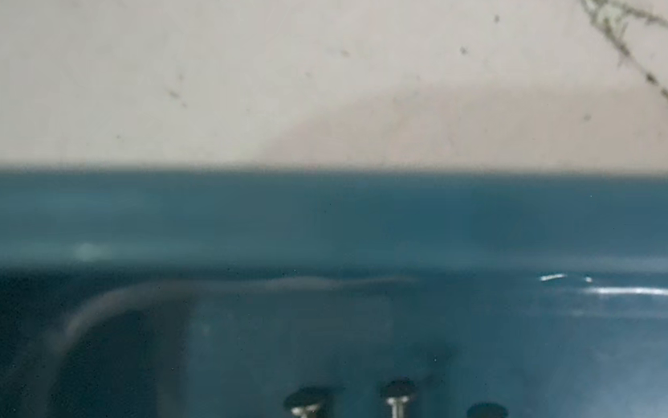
Let me know the depth of the surface at (140, 113). Measure in cm. A rough figure will do. It's about 11 centimeters away.
Camera-to-surface at (399, 60) range? Measure in cm. A rough figure will do. Close to 10 centimeters.
How much distance separates the camera from the surface at (654, 176)? Measure in cm. A rough figure will do. I'd estimate 9 centimeters.
